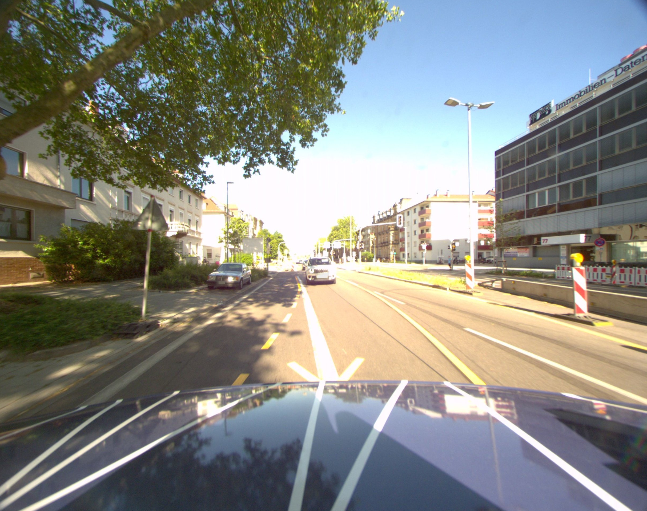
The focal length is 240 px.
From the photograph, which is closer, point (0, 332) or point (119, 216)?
point (0, 332)

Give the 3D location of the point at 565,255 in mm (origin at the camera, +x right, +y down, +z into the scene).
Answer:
(26602, 41, 26772)

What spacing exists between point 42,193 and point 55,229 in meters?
2.36

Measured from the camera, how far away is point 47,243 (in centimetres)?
1306

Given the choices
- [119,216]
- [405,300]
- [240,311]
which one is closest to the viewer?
[240,311]

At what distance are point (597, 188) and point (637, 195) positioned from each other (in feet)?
9.90

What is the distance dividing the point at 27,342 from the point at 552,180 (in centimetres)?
4018

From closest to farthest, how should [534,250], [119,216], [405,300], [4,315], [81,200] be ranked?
1. [4,315]
2. [405,300]
3. [81,200]
4. [119,216]
5. [534,250]

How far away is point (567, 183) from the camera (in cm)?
2607

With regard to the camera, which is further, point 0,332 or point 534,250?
point 534,250

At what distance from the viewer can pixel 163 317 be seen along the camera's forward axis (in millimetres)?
7180

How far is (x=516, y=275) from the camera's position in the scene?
21.0 meters

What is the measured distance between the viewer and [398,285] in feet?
46.0

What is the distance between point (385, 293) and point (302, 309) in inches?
177

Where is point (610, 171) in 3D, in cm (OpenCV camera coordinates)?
(2644, -772, 2251)

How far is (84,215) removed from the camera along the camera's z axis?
17170mm

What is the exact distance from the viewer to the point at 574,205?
25701 millimetres

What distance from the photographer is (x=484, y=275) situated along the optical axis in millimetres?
23148

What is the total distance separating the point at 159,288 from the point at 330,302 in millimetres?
8933

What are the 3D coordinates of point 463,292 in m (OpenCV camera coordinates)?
(6.03, 1.59, 10.46)

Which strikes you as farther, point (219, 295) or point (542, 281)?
point (542, 281)

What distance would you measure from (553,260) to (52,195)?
44434 millimetres

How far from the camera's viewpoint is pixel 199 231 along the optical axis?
37587 mm
